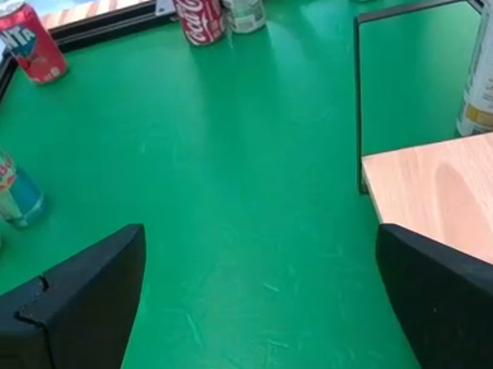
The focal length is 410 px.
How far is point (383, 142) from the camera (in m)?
0.421
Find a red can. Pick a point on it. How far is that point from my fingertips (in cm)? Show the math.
Where the fingertips would meet: pixel (260, 243), depth ≈ 11.0 cm
Red can: pixel (27, 39), depth ≈ 61.7 cm
Ahead = object depth - fingertip depth = 61.7 - 11.0 = 50.7 cm
Right of the fingertips ≈ -30.8 cm
Down from the fingertips ≈ -22.1 cm
Total distance = √(ahead² + right² + down²) = √(50.7² + (-30.8)² + (-22.1)²) = 63.3 cm
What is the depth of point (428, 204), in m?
0.312
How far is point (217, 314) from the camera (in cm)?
34.2
